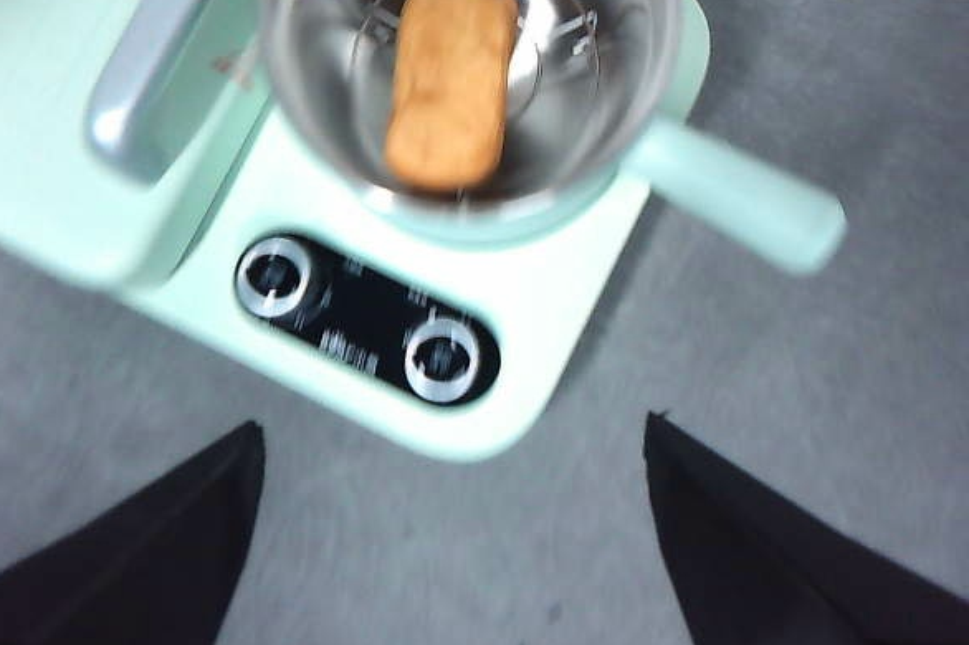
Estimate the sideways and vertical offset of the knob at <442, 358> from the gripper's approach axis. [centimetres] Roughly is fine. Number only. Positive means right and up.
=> (-1, -8)
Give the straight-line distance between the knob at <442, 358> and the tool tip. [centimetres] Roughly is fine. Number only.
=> 21
